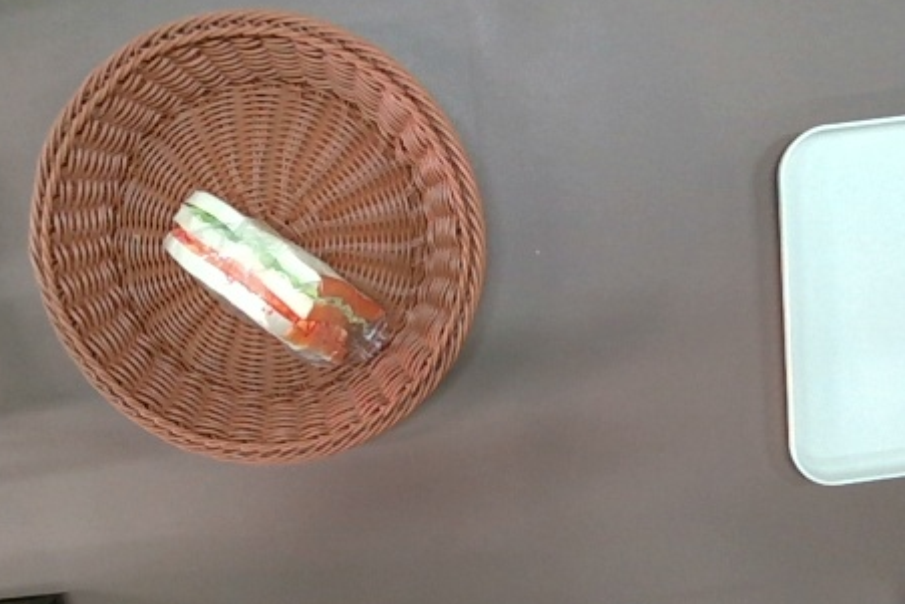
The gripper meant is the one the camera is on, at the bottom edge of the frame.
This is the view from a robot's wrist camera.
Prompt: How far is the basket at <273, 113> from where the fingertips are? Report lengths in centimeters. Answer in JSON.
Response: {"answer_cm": 42.9}

